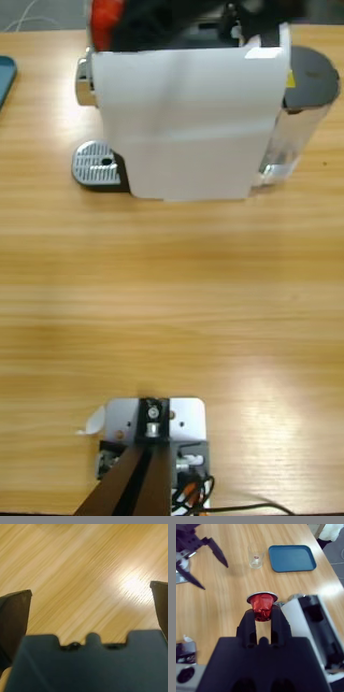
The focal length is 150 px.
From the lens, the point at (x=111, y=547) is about 27 cm away.
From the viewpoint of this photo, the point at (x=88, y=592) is 27 cm away.
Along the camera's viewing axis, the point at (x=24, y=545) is 27 cm out.
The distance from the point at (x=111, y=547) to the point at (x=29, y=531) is 15 cm.
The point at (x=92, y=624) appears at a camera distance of 27 cm.
